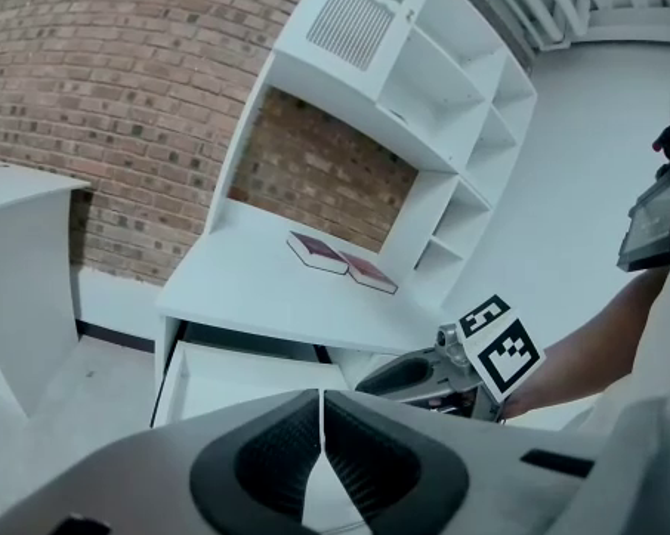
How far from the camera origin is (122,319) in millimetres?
775

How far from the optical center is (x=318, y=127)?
0.820m

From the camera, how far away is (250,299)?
37.8 centimetres

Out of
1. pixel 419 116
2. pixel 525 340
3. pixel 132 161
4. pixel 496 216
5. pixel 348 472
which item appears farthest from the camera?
pixel 496 216

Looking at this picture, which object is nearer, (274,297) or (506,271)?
(274,297)

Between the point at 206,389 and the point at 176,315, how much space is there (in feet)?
0.647

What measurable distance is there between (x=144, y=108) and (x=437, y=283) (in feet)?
4.776

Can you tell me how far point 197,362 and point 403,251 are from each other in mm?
816

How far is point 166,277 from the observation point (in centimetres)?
83.0

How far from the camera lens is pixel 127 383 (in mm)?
668

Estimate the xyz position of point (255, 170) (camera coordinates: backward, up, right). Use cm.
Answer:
(-80.6, 38.1, -30.6)

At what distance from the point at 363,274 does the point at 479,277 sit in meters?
0.670

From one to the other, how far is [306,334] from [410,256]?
2.102 ft

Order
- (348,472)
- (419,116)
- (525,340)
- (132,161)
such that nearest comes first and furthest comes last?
(348,472), (525,340), (132,161), (419,116)

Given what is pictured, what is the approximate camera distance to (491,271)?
0.979 m

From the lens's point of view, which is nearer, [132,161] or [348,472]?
[348,472]

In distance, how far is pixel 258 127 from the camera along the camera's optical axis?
0.747 m

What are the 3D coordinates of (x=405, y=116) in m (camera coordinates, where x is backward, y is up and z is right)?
(-0.846, 0.650, 0.306)

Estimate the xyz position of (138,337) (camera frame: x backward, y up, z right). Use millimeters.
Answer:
(-814, -324, -933)

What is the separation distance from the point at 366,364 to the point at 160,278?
92.4 centimetres

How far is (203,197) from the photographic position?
2.543ft

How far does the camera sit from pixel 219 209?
658 millimetres
